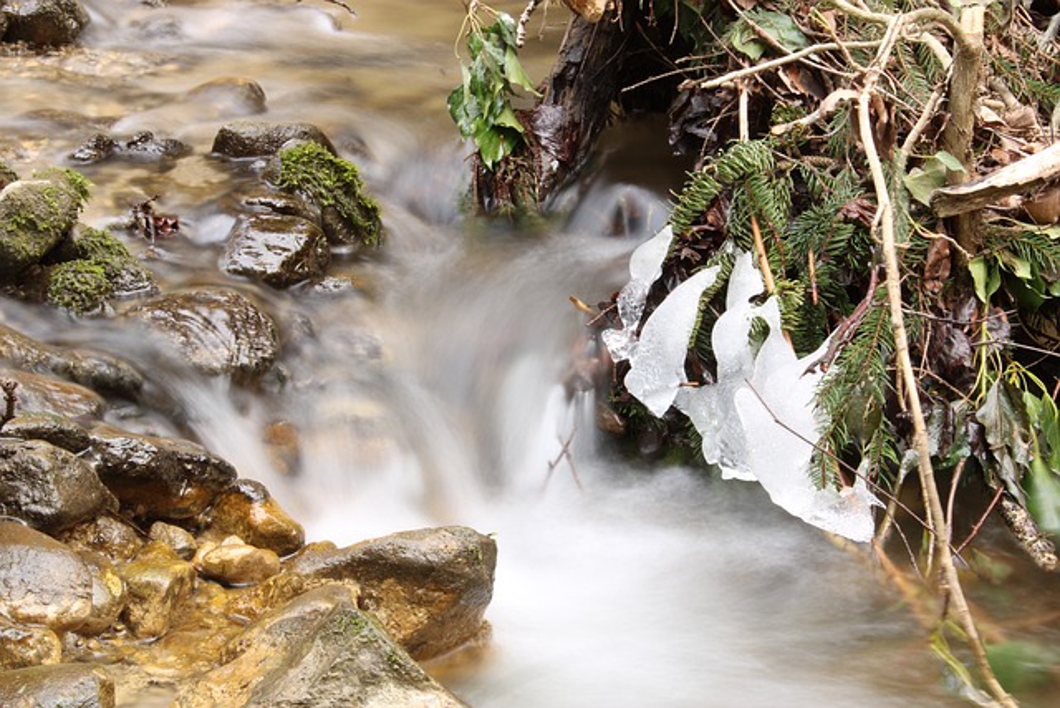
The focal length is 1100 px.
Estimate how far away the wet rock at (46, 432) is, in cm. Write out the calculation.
Edge pixels: (7, 422), (91, 441)
Physical size ≈ 26.8 cm
Size in the image = √((91 − 7)² + (441 − 422)²) = 86 px
Distance from the camera = focal length × physical size / size in the image = 1100 × 26.8 / 86 = 342.8 cm
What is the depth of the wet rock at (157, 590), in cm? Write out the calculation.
Edge pixels: (154, 542), (154, 639)
Physical size ≈ 27.8 cm
Size in the image = 639 − 542 = 97 px
Distance from the camera = focal length × physical size / size in the image = 1100 × 27.8 / 97 = 315.3 cm
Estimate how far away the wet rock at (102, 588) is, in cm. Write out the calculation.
Edge pixels: (95, 552), (98, 634)
Physical size ≈ 22.8 cm
Size in the image = √((98 − 95)² + (634 − 552)²) = 82 px
Distance from the camera = focal length × physical size / size in the image = 1100 × 22.8 / 82 = 305.9 cm
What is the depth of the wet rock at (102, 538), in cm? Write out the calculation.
Edge pixels: (66, 531), (134, 556)
Physical size ≈ 22.4 cm
Size in the image = √((134 − 66)² + (556 − 531)²) = 72 px
Distance from the camera = focal length × physical size / size in the image = 1100 × 22.4 / 72 = 342.2 cm
